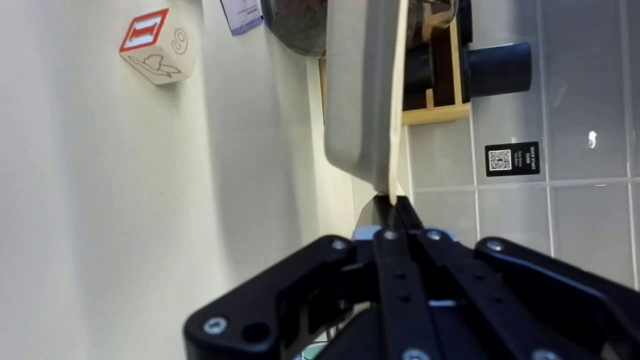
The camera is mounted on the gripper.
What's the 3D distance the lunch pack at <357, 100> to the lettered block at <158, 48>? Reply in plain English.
About 12.3 cm apart.
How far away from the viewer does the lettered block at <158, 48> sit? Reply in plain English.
It's about 20.6 cm away.
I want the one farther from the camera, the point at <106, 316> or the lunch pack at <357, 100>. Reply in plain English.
The point at <106, 316>.
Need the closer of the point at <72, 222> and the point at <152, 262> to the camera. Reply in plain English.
That would be the point at <72, 222>.
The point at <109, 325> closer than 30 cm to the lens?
yes
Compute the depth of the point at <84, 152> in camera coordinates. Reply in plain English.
Approximately 18.7 cm.
